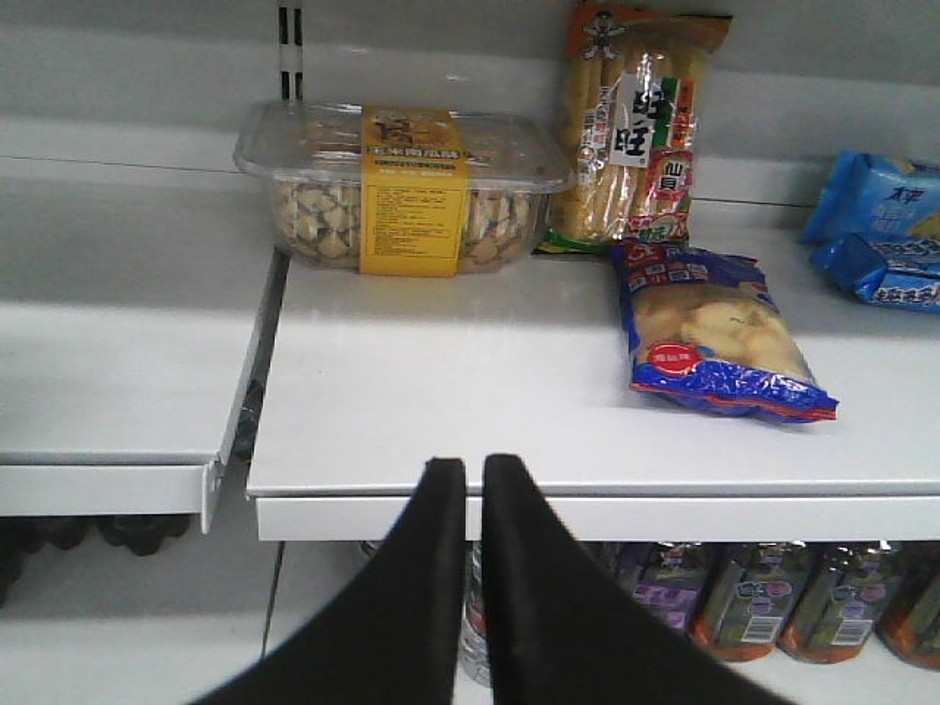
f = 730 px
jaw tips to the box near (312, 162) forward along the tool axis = 40.9 centimeters
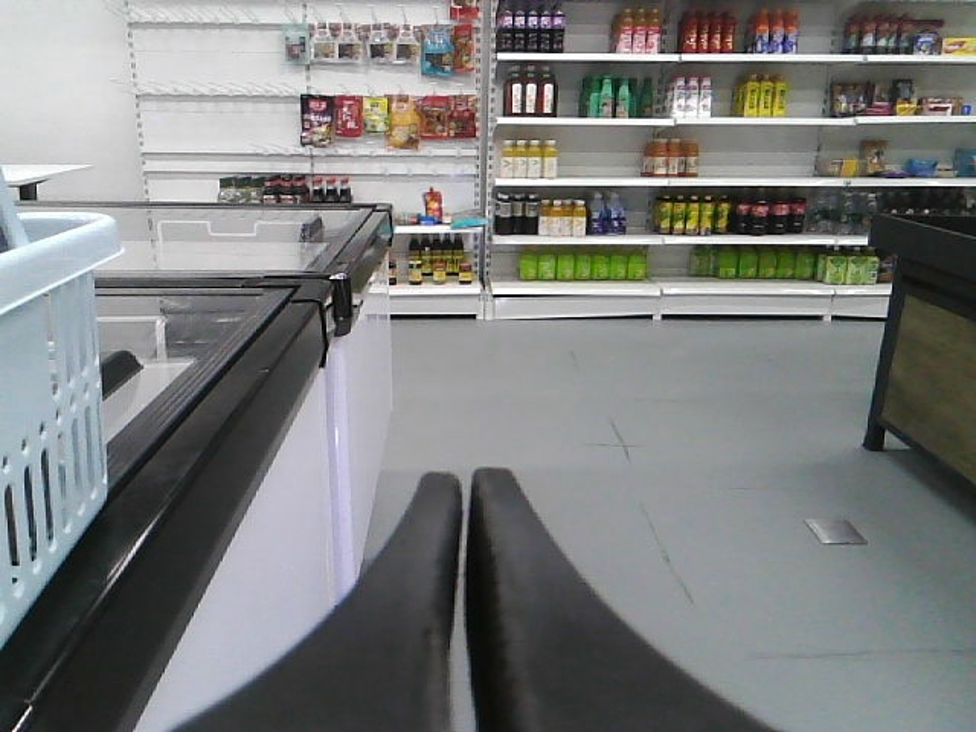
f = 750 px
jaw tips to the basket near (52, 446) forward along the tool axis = 18.9 centimeters
